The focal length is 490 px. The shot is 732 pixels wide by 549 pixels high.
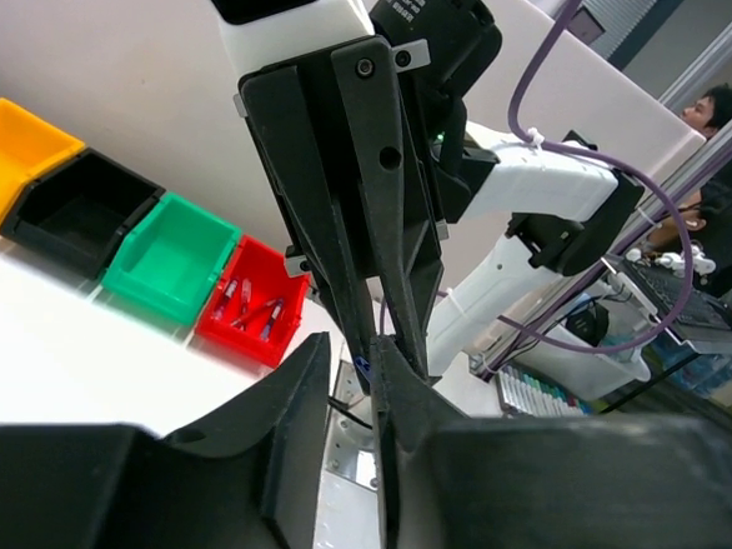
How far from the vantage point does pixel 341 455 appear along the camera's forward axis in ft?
2.103

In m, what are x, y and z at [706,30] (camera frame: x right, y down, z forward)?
(1.994, -1.426, 2.858)

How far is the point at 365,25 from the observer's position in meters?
0.187

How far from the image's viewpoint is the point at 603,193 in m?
0.447

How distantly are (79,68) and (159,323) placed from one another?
0.460 metres

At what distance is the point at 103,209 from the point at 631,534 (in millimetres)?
820

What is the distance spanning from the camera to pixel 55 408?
0.494m

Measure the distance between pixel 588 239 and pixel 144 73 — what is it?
27.86 inches

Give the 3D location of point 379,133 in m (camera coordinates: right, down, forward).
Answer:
(0.005, -0.051, 0.179)

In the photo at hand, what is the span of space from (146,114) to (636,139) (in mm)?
784

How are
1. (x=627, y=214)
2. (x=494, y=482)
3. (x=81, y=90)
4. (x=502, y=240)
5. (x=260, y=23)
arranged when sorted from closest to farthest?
(x=494, y=482), (x=260, y=23), (x=627, y=214), (x=502, y=240), (x=81, y=90)

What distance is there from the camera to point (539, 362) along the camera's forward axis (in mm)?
1049

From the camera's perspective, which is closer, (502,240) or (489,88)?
(502,240)

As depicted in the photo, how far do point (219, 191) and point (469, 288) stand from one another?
1.718 feet

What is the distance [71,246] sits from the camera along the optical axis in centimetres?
59.7

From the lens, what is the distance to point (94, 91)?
804mm

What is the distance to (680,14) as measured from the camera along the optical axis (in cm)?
282.9

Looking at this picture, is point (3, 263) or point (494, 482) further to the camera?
point (3, 263)

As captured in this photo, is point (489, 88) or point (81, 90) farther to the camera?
point (81, 90)

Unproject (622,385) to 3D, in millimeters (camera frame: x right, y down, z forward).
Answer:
(585, 254, 1101)

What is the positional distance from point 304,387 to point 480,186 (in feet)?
0.928

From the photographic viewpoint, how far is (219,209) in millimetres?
900

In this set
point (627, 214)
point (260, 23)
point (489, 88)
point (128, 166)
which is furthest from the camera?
point (128, 166)
